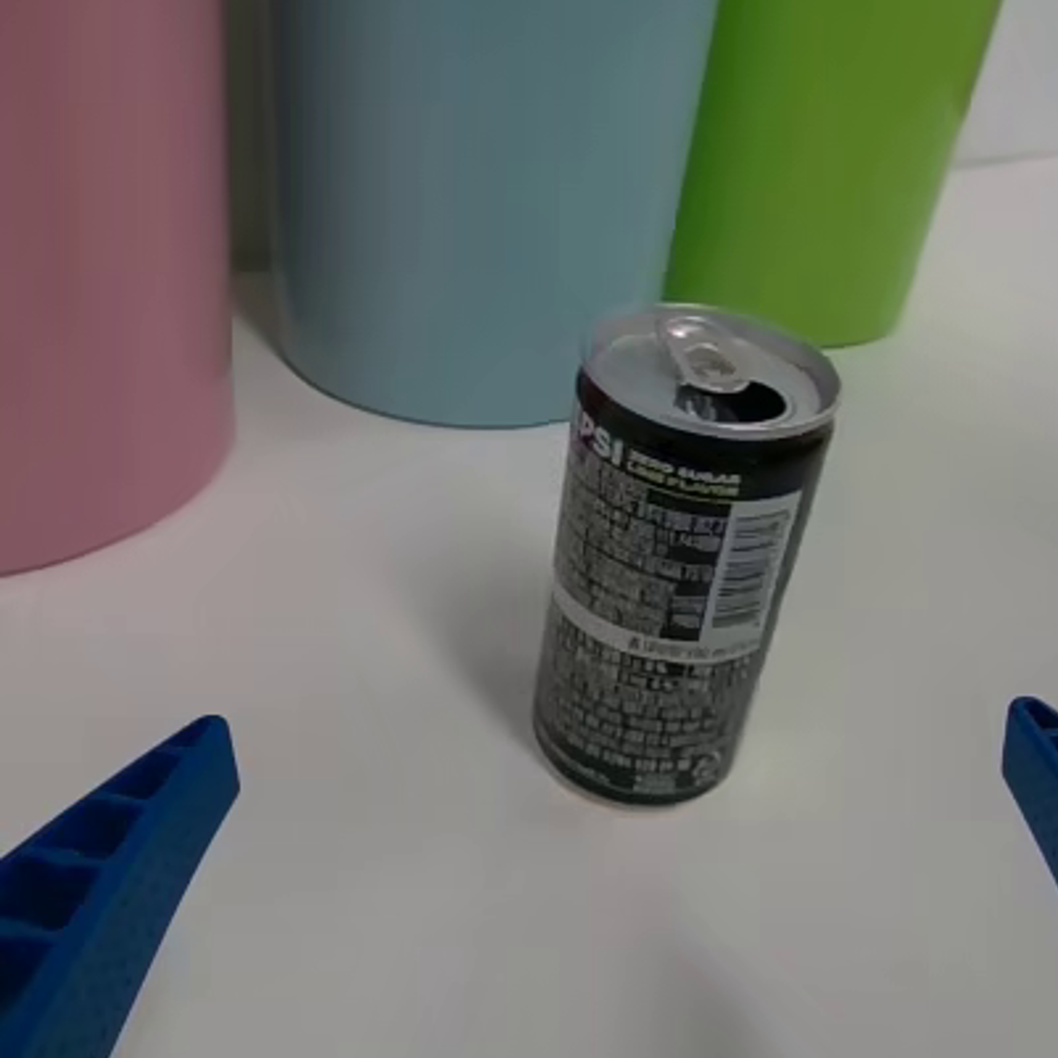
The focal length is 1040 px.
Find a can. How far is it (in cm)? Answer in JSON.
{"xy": [692, 473], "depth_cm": 19.0}
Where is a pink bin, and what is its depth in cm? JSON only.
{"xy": [112, 91], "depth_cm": 23.5}
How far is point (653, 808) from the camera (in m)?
0.236
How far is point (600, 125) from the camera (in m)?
0.324
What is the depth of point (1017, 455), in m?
0.409
